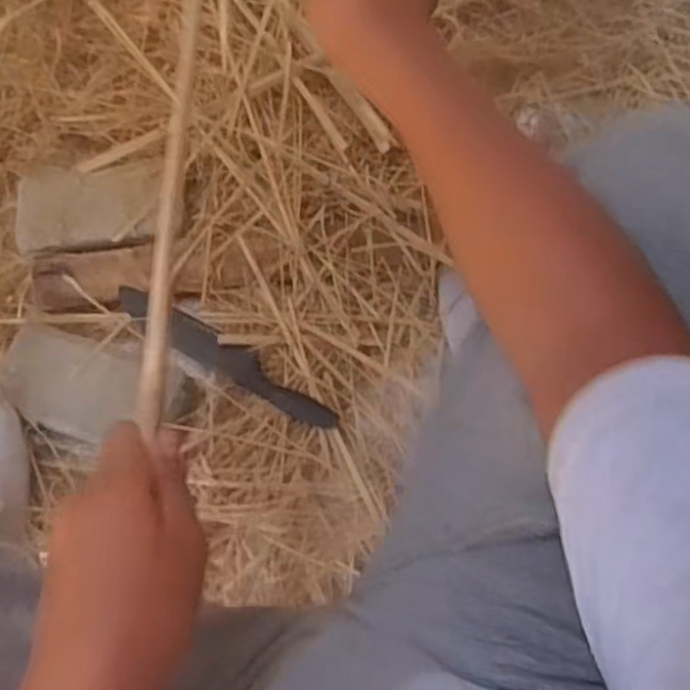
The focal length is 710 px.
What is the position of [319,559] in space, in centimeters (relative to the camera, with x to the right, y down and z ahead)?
(-2.8, 21.7, 78.3)

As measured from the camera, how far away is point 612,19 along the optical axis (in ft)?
2.995

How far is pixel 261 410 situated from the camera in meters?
0.811

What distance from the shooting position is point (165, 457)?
383 mm

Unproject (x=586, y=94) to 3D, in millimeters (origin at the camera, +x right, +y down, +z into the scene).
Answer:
(324, -338, 924)

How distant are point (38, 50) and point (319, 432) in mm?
625

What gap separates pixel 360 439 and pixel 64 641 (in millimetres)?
484

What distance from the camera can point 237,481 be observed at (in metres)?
0.792

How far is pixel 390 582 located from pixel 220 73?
2.290ft

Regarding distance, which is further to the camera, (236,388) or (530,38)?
(530,38)

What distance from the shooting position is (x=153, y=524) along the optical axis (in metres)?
0.348

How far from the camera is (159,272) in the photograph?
0.405 meters

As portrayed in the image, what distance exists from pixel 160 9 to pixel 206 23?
8.0 cm

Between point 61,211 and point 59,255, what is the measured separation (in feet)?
0.197

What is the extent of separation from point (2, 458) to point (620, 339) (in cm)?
67.4

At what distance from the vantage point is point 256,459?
799 mm

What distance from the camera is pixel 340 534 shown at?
78.9cm

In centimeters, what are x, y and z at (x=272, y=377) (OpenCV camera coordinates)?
(-8.3, 3.3, 81.8)

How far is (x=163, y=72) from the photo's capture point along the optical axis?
2.932ft

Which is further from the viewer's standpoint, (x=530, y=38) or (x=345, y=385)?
(x=530, y=38)
